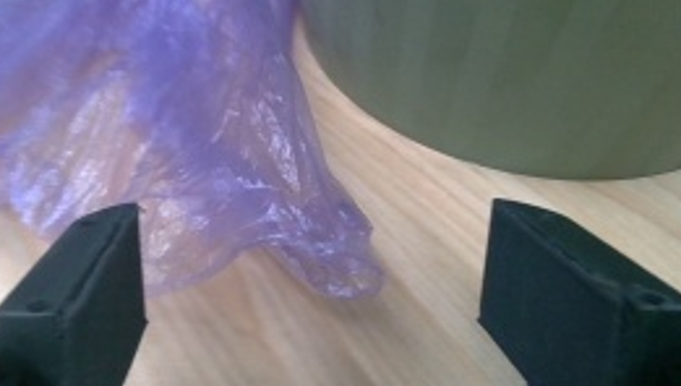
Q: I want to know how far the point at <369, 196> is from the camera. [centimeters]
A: Looks like 16.5cm.
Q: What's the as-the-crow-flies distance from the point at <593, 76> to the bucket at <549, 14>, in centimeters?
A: Roughly 2.1cm.
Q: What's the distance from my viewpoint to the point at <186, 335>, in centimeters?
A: Estimated at 13.5cm.
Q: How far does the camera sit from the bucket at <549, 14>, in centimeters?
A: The camera is 13.1cm from the bucket at <549, 14>.
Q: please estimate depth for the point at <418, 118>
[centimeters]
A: It's roughly 17.1cm from the lens.
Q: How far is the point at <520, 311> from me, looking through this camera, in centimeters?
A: I'd estimate 9.3cm.
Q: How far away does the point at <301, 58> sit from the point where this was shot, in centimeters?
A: Roughly 20.0cm from the viewpoint.
